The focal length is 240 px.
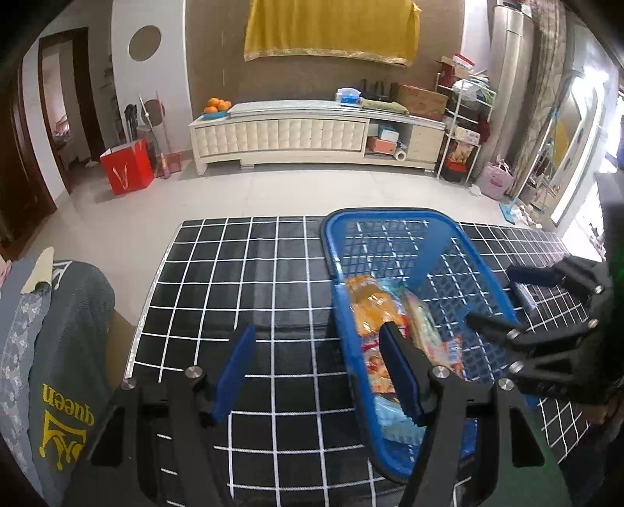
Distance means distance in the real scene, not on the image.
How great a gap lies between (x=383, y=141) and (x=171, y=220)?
4.576 feet

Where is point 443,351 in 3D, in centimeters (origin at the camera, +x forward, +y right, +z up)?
(23.5, 14.7, -10.4)

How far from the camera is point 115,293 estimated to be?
0.79 meters

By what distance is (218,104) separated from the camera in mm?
1182

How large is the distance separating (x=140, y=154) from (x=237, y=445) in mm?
1765

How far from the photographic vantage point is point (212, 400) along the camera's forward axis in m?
0.06

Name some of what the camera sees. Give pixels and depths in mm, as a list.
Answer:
- blue plastic basket (390, 215): 269 mm
- white cabinet (281, 135): 1320 mm
- red bag (127, 172): 1203 mm
- orange packet (369, 308): 265 mm
- black grid-patterned table mat (254, 281): 349 mm

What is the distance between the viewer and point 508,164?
138.8cm

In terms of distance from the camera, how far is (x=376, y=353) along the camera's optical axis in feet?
0.76

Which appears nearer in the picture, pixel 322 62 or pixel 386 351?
pixel 386 351

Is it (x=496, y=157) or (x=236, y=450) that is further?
(x=496, y=157)

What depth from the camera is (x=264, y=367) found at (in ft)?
0.86

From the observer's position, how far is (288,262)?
37.8cm

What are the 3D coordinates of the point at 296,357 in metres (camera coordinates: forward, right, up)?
(0.275, -0.023, -0.118)

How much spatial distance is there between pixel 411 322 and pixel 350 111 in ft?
4.53

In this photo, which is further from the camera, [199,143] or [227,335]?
[199,143]

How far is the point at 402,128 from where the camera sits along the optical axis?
1401mm

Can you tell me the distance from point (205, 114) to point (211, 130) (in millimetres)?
142
